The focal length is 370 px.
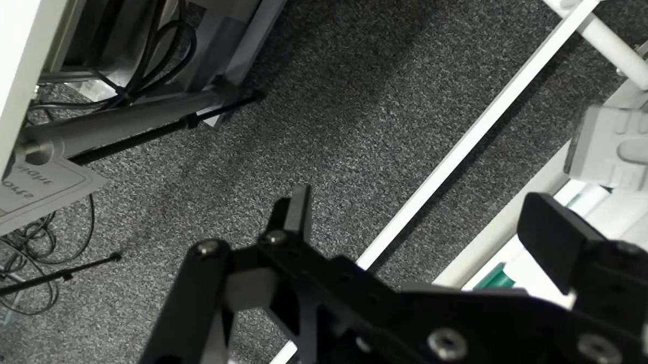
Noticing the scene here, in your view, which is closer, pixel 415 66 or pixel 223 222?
pixel 415 66

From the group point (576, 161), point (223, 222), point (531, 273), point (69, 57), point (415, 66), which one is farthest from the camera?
point (223, 222)

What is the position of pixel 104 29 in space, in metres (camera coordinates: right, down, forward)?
(-0.390, -0.271, 0.661)

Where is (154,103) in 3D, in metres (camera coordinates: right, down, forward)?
(-0.263, -0.122, 0.578)

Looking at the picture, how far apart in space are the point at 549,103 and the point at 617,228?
2.346ft

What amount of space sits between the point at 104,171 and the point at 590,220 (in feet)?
3.721

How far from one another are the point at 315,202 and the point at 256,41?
0.444 m

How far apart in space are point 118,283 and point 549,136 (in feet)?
4.322

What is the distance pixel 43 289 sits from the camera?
120.0 centimetres

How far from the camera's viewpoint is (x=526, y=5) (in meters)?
0.867

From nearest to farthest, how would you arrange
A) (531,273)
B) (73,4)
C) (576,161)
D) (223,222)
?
1. (576,161)
2. (531,273)
3. (73,4)
4. (223,222)

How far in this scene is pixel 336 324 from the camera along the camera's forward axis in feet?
0.305

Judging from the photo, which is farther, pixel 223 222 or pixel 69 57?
pixel 223 222

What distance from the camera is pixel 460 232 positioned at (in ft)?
3.429

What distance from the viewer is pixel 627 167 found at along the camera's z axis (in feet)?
0.851

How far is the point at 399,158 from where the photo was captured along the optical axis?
99.5 centimetres

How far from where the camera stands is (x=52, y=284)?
1.192 meters

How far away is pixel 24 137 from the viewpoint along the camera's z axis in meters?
0.346

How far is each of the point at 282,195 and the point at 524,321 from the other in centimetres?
97.5

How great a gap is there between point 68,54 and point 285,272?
691 mm

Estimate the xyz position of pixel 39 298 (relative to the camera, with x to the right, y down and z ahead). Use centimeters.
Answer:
(-93.1, 38.4, 121.1)

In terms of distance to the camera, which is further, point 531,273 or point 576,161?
point 531,273

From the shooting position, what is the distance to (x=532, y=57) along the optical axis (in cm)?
73.3
